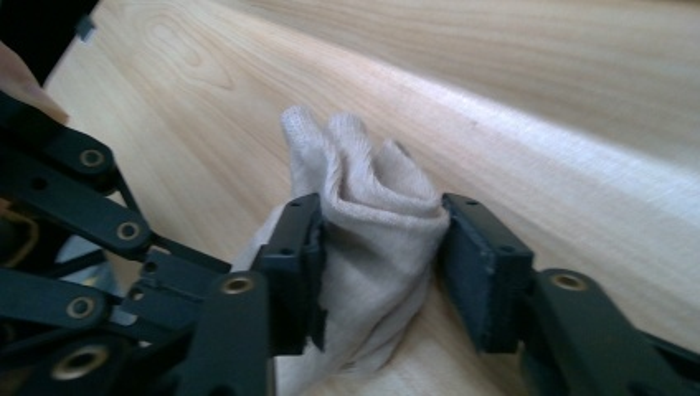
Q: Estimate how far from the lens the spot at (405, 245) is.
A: 3.1 inches
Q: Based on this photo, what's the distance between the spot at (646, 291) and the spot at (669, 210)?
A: 0.8 inches
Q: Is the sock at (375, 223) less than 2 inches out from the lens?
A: No
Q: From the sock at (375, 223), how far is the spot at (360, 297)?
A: 0.7 inches
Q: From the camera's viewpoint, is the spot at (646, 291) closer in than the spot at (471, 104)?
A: Yes
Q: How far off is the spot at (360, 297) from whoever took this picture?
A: 3.2 inches
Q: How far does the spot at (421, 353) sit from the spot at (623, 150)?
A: 3.1 inches
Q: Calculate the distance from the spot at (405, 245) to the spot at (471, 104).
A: 2.6 inches
